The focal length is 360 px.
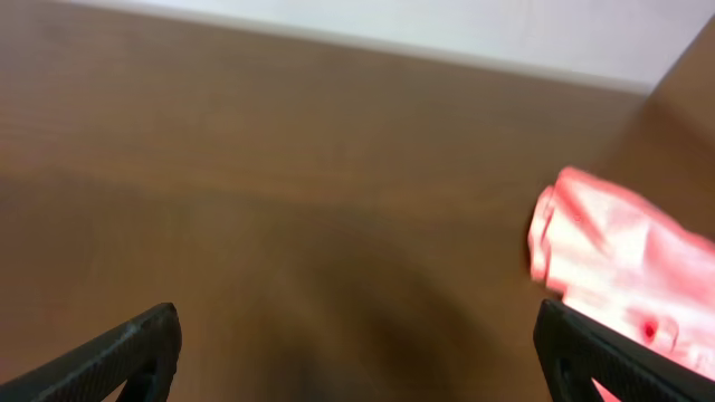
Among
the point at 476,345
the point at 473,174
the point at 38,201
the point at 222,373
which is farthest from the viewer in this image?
the point at 473,174

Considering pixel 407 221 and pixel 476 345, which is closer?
pixel 476 345

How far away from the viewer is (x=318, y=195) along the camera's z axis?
292 millimetres

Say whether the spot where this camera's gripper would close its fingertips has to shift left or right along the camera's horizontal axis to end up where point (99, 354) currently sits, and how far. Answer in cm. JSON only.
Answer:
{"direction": "left", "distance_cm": 4.8}

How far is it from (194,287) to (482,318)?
0.184m

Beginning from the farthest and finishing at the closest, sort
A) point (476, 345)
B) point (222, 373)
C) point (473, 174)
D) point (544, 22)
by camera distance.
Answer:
point (544, 22) → point (473, 174) → point (476, 345) → point (222, 373)

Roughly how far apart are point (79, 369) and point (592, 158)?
18.71 inches

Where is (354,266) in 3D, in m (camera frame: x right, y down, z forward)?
(0.000, 0.046, 0.250)

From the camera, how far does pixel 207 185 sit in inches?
11.03

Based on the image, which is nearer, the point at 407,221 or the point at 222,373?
the point at 222,373

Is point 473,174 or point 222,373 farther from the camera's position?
point 473,174

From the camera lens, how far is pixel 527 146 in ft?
1.312

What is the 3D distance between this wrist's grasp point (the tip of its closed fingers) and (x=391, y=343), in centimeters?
13.3

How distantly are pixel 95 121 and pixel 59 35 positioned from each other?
0.182 meters

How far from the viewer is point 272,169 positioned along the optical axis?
0.306 m

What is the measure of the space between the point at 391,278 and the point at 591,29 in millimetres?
533

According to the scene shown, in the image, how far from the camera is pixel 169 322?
9.1cm

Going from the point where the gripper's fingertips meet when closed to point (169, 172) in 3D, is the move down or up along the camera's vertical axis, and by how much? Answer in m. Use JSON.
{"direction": "up", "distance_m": 0.056}

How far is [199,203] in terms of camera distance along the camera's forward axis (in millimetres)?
266

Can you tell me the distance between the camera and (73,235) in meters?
0.231

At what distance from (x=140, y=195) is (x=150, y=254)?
2.17 inches

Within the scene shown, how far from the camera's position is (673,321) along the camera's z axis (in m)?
0.254

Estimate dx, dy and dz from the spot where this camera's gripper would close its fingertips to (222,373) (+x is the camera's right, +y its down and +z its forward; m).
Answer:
(-0.069, 0.056, 0.094)

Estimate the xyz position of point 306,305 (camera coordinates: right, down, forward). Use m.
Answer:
(-0.029, 0.066, 0.224)

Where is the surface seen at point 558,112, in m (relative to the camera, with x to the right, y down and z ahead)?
(0.268, -0.115, 0.474)

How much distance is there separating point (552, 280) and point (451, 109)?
0.775ft

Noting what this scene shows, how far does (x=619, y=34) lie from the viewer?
0.541 m
